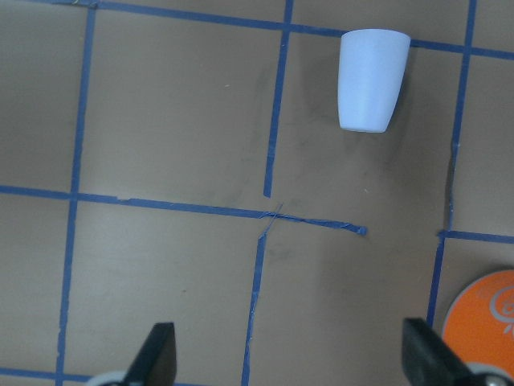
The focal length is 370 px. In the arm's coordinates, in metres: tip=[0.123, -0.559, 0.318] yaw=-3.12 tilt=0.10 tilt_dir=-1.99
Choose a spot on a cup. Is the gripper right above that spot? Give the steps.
Cup: at (373, 54)
Spot straight below the gripper: (259, 236)
Gap right in the picture ≈ 0.130 m
Gap up in the picture ≈ 0.207 m
Picture right, in the arm's axes = (cos(yaw), sin(yaw)) = (cos(-3.12), sin(-3.12)) = (-1.000, -0.022)
Picture up, in the arm's axes = (-sin(yaw), cos(yaw)) = (0.022, -1.000)
Move = gap right × picture right + gap up × picture up = 0.130 × (-1.000, -0.022) + 0.207 × (0.022, -1.000) = (-0.125, -0.210) m
New position = tip + move = (0.123, -0.559) + (-0.125, -0.210) = (-0.002, -0.769) m
Length of the move = √((-0.125)² + (-0.210)²) = 0.244 m
Lined up (within 0.02 m)? 0.244 ≥ 0.02, so no
